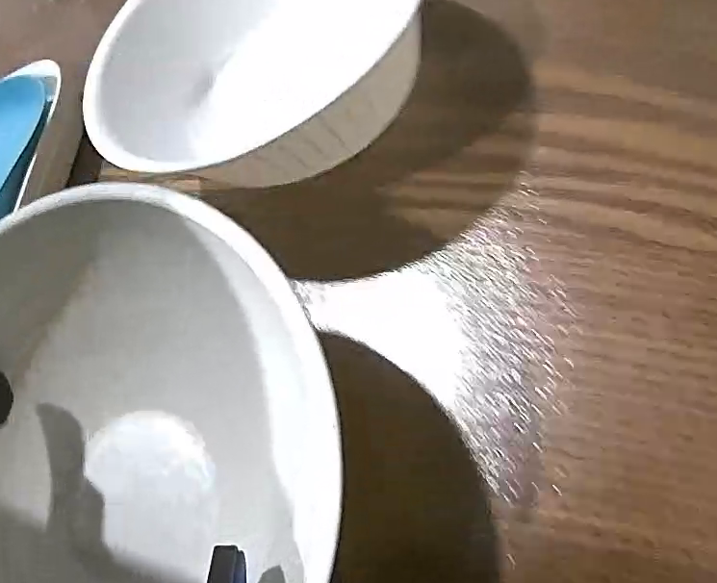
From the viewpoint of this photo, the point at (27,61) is 0.32 m away.
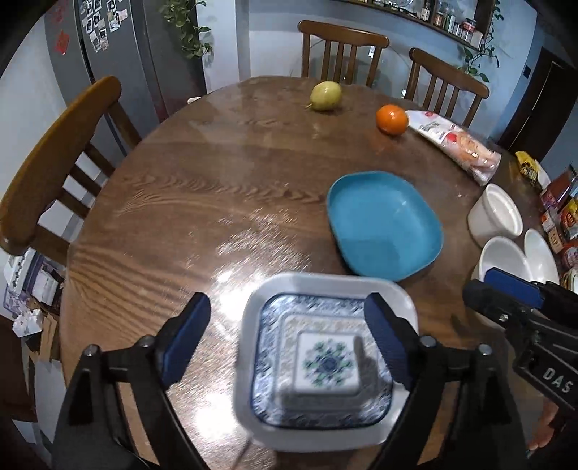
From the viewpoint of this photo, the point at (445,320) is 0.18 m away.
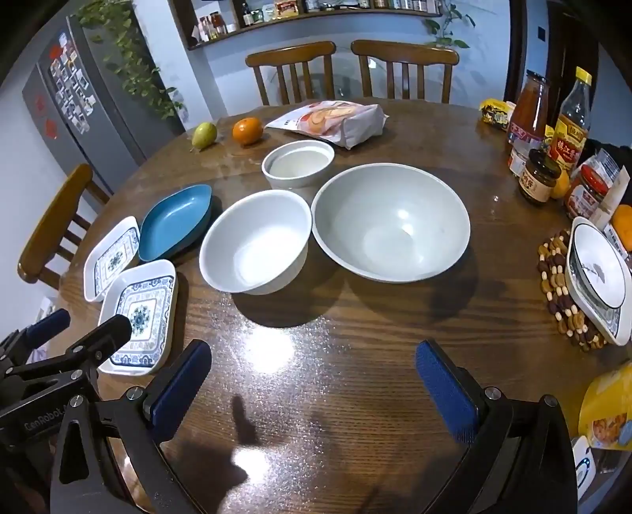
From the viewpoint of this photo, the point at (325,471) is 0.14 m away.
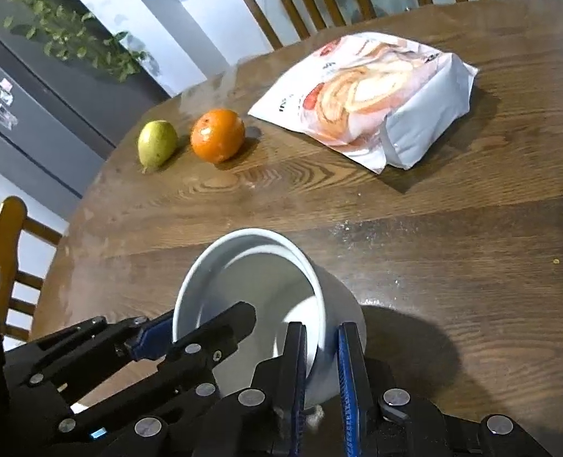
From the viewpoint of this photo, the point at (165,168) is 0.45 m away.
